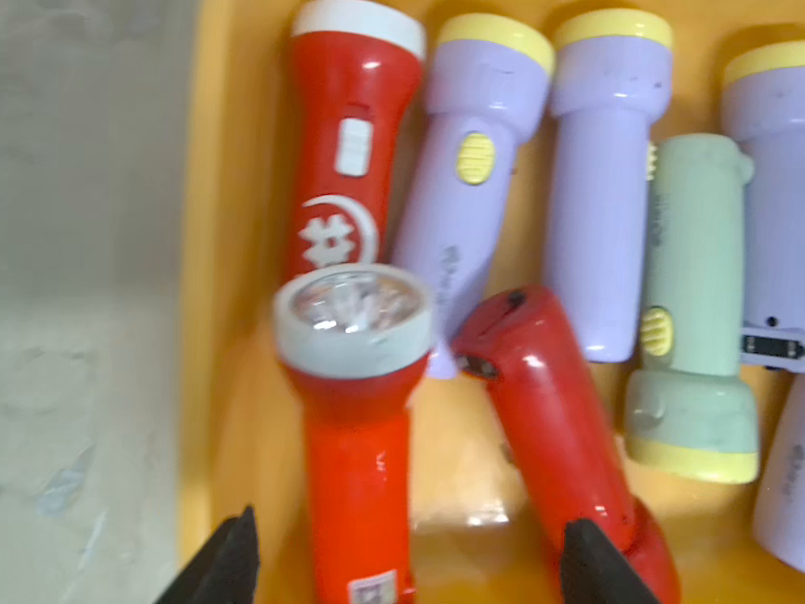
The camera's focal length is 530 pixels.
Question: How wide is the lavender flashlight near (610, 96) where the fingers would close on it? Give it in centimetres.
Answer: 3.5

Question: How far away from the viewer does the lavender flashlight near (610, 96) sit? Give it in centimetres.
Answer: 19.5

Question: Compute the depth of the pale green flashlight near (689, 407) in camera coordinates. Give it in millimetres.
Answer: 194

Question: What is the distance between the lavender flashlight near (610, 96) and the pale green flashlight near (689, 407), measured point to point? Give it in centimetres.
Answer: 11.0

